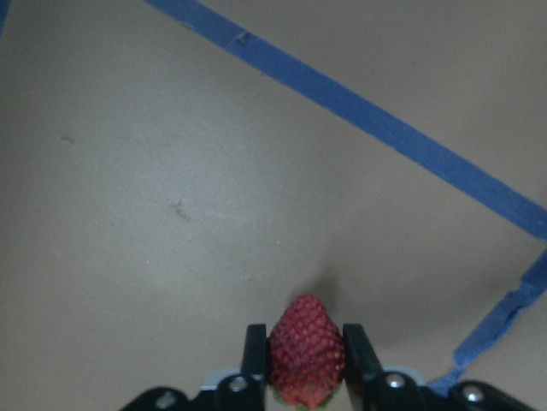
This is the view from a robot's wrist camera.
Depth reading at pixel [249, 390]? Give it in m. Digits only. 0.111
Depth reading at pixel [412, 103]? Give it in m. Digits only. 0.139
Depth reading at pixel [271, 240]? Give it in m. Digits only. 0.161
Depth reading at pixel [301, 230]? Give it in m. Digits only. 0.158
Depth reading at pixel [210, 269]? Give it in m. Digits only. 0.170
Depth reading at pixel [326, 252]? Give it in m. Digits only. 0.158
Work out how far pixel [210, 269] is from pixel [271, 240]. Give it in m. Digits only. 0.031
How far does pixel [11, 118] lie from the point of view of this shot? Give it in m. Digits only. 0.174
